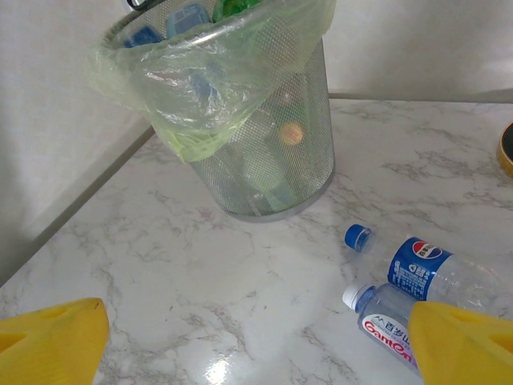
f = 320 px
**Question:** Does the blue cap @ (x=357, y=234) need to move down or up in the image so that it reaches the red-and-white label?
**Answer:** down

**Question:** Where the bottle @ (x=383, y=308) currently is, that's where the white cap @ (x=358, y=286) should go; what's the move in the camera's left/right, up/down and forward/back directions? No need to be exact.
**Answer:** 0.01 metres right, 0.01 metres down, 0.03 metres back

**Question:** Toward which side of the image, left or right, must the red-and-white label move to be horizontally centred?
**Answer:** left

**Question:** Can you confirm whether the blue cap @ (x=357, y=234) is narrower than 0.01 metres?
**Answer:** no

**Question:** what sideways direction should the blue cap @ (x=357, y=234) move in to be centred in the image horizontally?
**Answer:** left

